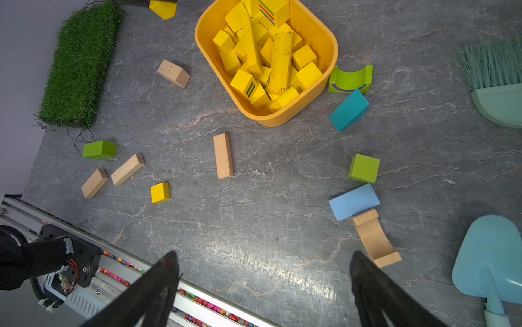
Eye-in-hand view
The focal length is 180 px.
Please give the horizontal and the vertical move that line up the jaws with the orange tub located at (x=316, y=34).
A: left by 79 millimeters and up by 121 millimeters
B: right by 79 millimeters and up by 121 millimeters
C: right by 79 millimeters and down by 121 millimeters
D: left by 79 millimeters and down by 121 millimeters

B

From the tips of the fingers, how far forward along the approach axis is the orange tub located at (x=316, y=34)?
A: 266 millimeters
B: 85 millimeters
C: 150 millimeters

A

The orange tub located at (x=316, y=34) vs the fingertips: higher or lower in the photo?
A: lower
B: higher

B

